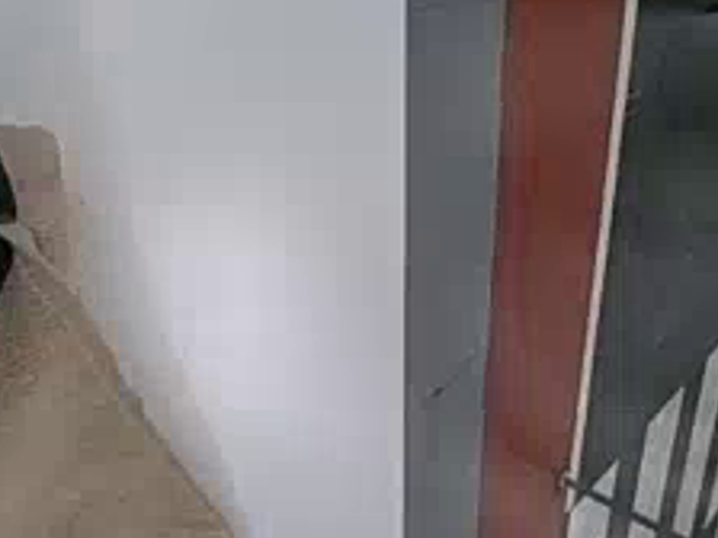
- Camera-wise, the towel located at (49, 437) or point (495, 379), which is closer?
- The towel located at (49, 437).
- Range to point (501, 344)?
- 2.68 metres.
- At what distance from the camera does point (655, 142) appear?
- 3.32 metres.
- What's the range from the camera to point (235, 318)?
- 0.48 metres.
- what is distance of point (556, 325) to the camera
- 3.02 metres.
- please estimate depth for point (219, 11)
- 0.40 metres.
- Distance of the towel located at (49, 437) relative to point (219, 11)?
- 0.26 metres.
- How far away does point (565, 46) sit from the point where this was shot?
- 2.44 metres.
